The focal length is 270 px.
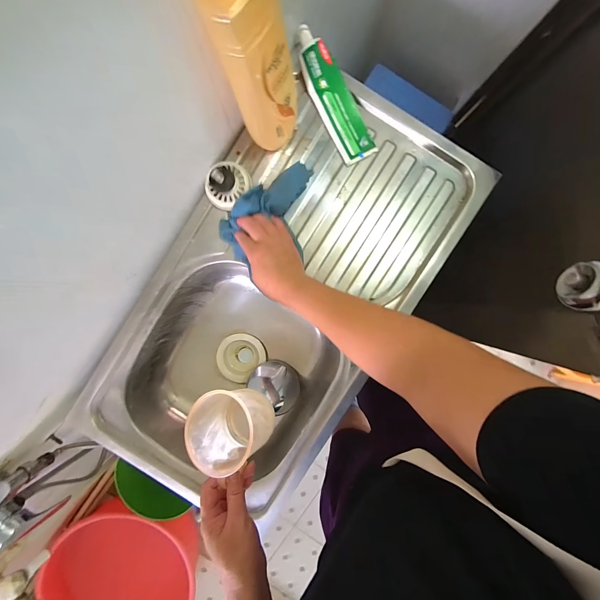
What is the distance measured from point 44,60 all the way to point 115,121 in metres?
0.080

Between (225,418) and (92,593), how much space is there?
1465 millimetres

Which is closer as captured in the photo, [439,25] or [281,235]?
[281,235]

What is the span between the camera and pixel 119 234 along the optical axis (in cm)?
38.7

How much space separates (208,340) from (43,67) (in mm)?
442

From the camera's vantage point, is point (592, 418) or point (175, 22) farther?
point (175, 22)

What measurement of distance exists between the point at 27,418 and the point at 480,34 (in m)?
1.144

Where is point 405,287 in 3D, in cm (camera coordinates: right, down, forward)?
(17.7, -2.2, 45.2)

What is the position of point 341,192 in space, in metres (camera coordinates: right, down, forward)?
(0.068, -0.179, 0.446)

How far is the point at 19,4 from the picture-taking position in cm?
22.4

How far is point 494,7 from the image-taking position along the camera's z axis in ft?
1.832

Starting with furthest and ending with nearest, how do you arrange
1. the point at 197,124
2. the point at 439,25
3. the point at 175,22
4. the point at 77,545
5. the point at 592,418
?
the point at 77,545 > the point at 439,25 > the point at 197,124 > the point at 175,22 > the point at 592,418

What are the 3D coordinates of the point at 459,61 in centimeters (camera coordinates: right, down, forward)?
(39.4, -59.0, 66.1)

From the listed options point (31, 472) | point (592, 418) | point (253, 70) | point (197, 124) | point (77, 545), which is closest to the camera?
point (592, 418)

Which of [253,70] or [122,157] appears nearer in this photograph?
[253,70]

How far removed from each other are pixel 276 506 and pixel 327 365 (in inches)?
40.30

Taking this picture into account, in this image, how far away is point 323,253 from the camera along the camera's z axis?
0.452 meters

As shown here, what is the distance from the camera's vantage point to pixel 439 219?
451 mm

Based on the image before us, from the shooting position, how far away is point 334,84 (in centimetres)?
42.2

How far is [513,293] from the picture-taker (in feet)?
2.093

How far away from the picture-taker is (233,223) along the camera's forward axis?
0.432m

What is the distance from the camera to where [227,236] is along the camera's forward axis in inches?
17.25

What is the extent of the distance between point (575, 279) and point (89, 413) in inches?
26.66
